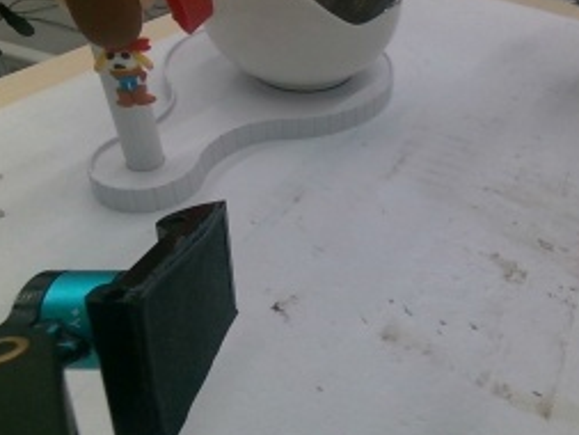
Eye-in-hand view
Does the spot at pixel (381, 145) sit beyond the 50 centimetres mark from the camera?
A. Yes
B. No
B. No

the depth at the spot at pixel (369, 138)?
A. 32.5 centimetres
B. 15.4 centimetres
A. 32.5 centimetres

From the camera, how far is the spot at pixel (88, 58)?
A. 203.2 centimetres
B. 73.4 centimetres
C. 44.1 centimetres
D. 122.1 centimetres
C. 44.1 centimetres

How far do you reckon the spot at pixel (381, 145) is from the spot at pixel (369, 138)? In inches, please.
0.4 inches.

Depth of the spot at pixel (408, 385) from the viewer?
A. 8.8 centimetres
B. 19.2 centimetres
B. 19.2 centimetres

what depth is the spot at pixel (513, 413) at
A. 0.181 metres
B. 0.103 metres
A. 0.181 metres

